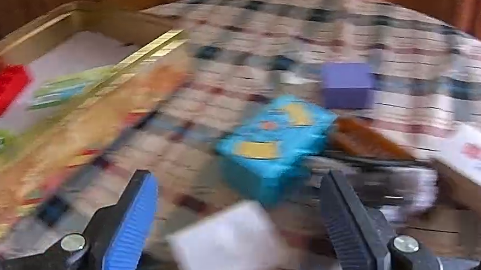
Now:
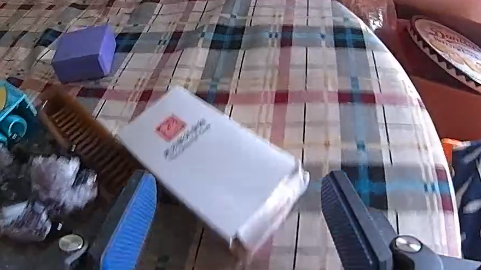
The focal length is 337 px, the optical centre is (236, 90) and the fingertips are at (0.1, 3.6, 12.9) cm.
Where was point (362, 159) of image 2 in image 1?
out of view
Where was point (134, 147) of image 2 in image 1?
[452, 162]
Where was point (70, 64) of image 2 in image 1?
[340, 92]
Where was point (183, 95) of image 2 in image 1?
[469, 129]
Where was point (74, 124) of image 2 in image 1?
[374, 145]
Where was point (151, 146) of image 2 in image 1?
[464, 162]
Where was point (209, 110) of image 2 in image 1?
out of view
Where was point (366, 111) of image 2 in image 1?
out of view
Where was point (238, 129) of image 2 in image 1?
out of view
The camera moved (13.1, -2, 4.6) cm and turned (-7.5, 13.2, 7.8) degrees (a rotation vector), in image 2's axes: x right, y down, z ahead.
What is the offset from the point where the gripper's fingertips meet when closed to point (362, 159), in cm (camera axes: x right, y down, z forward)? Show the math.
Same point in image 1: out of view, so can't triangulate
Depth by eye ≈ 14.6 cm
Right of the camera ≈ 5.8 cm
Down from the camera ≈ 3.2 cm
From the fingertips = (right, down, depth) - fingertips = (5.8, 3.2, 14.6) - (0.1, 3.6, 12.9) = (5.7, -0.4, 1.7) cm
Between the fingers? no
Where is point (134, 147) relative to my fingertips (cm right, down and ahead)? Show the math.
Same point in image 1: (452, 162)
Lens distortion: too large to triangulate
Depth by eye ≈ 14.0 cm
Right of the camera ≈ -4.5 cm
Down from the camera ≈ 2.5 cm
From the fingertips = (right, down, depth) - fingertips = (-4.5, 2.5, 14.0) - (0.1, 3.6, 12.9) = (-4.6, -1.1, 1.1) cm
Between the fingers? maybe
